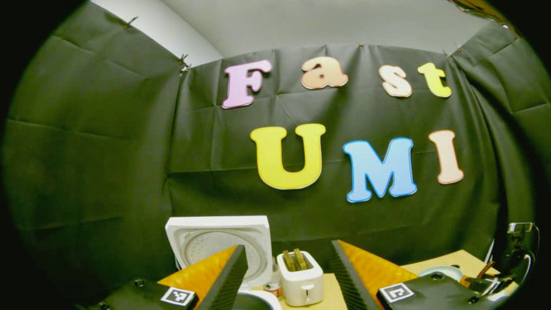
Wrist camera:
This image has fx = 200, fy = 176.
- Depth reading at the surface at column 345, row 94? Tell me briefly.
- 907 mm.
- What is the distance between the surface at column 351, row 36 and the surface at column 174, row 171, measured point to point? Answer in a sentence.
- They're about 2797 mm apart.
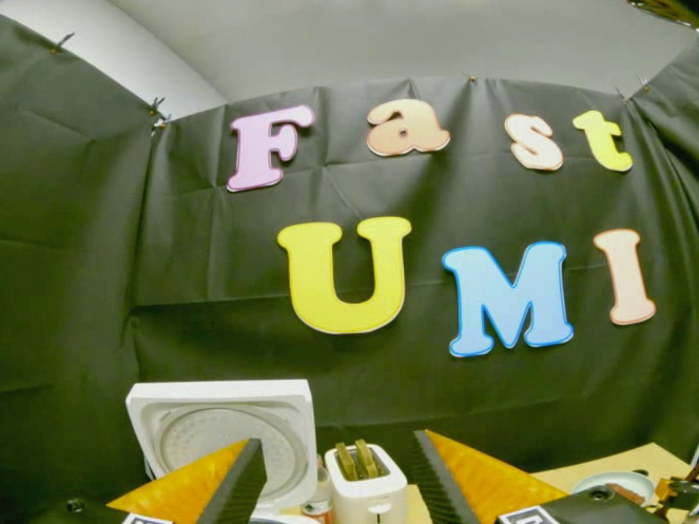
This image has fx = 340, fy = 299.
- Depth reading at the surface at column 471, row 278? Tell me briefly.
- 862 mm.
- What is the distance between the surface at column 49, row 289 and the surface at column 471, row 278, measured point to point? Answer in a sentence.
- They're about 1138 mm apart.
